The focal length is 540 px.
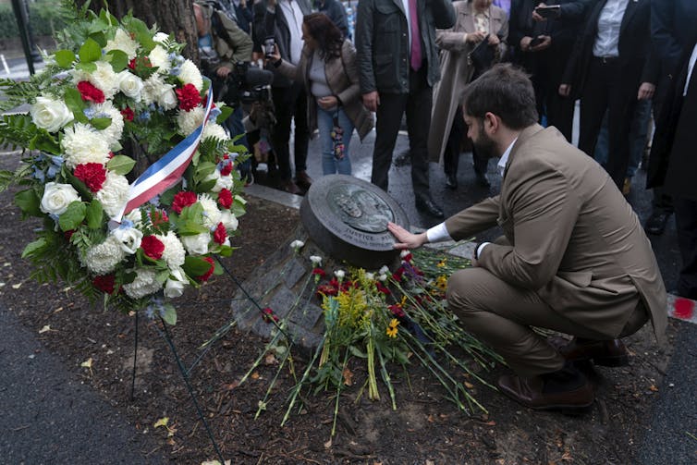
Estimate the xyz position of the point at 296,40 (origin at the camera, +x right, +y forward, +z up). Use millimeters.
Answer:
(-490, 5031, 1805)

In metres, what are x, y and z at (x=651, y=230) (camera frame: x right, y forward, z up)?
(2.56, 4.53, 0.02)

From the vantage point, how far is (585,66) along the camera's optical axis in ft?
15.6

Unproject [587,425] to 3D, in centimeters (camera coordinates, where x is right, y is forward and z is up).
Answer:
(114, 256, -92)

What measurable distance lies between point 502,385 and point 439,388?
32 cm

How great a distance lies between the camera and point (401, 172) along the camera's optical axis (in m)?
6.16

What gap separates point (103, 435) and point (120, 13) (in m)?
2.62

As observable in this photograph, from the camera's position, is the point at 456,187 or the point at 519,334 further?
the point at 456,187

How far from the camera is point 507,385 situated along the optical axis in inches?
107

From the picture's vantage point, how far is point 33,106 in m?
1.90

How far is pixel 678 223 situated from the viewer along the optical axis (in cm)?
375

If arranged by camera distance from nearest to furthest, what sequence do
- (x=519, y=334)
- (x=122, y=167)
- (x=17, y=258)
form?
(x=122, y=167)
(x=519, y=334)
(x=17, y=258)

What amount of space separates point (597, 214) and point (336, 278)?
4.76 feet

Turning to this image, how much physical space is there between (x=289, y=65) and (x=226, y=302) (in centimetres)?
248

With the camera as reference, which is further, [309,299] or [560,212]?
[309,299]

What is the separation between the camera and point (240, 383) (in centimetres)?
280

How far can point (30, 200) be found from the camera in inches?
75.4

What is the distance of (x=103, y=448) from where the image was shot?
2.50m

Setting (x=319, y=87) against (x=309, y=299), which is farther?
(x=319, y=87)

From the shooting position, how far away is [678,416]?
2.63 metres

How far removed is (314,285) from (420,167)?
2.18 metres

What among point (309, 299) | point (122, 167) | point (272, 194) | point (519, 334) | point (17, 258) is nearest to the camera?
point (122, 167)

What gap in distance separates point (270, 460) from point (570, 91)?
4.27 meters
